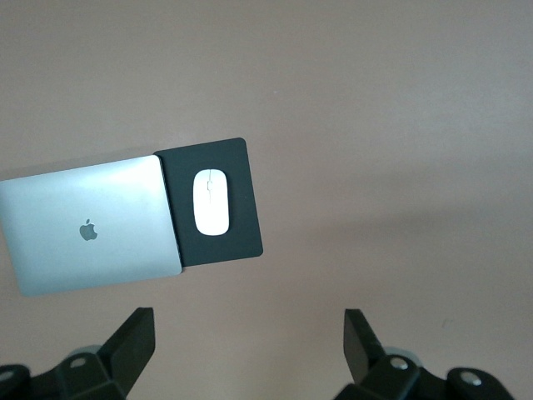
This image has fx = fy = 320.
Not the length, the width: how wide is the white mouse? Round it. 6 centimeters
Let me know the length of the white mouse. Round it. 11 centimeters
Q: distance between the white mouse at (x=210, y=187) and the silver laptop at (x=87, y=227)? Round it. 23 centimeters
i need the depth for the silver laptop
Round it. 56 centimeters
